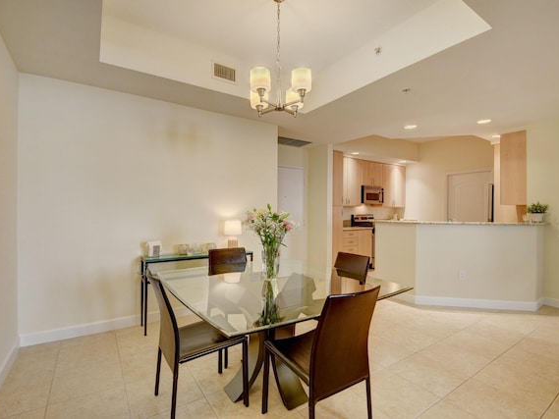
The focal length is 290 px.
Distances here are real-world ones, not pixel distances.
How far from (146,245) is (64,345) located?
1.12 meters

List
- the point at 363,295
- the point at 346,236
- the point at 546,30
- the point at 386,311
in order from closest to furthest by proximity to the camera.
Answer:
the point at 363,295, the point at 546,30, the point at 386,311, the point at 346,236

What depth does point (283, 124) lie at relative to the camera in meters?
4.11

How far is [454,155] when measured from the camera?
6.17 metres

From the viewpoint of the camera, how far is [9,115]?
7.83 ft

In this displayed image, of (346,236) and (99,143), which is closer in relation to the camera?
(99,143)

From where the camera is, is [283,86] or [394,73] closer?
[394,73]

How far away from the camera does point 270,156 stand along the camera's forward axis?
4115 millimetres

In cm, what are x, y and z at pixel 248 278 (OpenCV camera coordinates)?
(-26, 59, 245)

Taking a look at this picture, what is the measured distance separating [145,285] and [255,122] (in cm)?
245

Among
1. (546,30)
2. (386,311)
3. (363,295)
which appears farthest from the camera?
(386,311)

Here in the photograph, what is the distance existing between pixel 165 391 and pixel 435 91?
11.5ft

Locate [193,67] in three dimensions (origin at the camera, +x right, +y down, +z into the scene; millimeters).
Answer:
(-851, -1412, 2858)

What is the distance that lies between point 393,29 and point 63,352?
4.02 metres

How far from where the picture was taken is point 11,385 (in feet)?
6.82

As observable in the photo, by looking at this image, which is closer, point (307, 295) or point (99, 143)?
point (307, 295)

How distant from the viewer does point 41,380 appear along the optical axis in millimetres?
2141

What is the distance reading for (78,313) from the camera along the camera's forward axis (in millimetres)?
2882

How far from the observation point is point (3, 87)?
7.32 feet

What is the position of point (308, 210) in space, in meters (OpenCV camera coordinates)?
(0.60, 0.02, 5.69)

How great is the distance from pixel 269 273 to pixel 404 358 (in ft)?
4.51

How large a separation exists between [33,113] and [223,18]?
6.37ft

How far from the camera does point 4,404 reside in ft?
6.14
